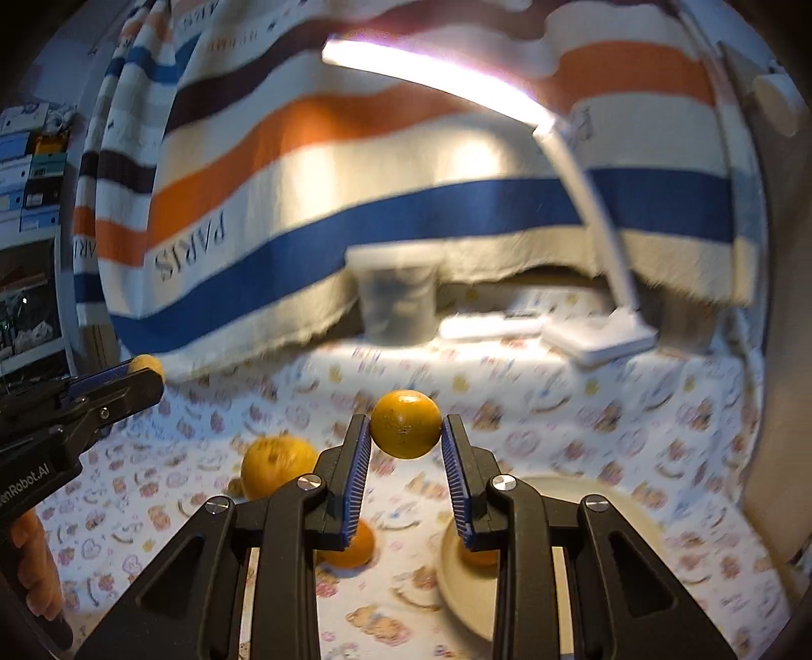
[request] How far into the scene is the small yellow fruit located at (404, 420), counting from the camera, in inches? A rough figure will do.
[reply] ~4 in.
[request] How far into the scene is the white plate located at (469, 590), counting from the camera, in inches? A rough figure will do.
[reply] ~7 in.
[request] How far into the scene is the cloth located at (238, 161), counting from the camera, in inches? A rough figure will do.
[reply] ~11 in.
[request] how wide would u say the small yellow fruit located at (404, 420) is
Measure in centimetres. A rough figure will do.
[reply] ~3 cm.
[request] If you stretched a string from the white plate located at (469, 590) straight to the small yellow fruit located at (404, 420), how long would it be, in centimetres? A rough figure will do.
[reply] ~18 cm.
